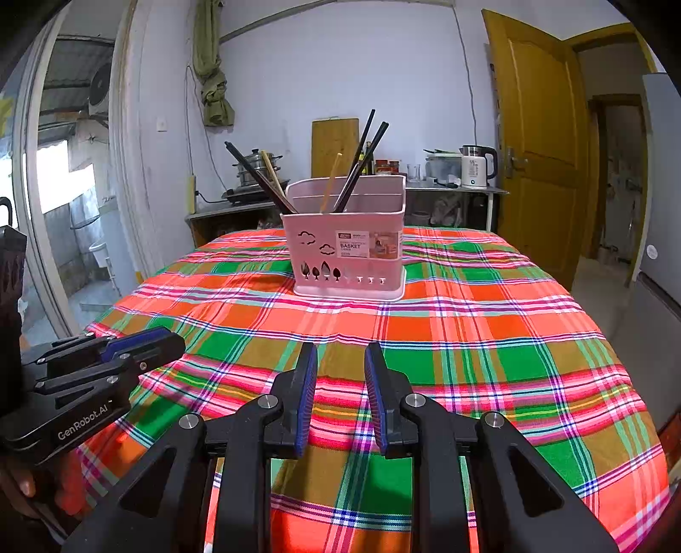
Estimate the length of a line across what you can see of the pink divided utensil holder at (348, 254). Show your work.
Actual size ≈ 13.9 cm
Opposite edges: (286, 239), (402, 238)
Apparent size = √((402 - 286)² + (239 - 238)²) = 116 px
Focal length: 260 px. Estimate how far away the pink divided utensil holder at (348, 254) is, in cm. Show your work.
Depth = focal length × actual size / apparent size = 260 × 13.9 / 116 = 31.2 cm
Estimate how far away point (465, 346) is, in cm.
22.3
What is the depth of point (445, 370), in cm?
20.3
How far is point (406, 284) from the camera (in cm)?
34.4
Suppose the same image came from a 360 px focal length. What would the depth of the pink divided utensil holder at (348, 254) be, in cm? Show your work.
Depth = focal length × actual size / apparent size = 360 × 13.9 / 116 = 43.1 cm
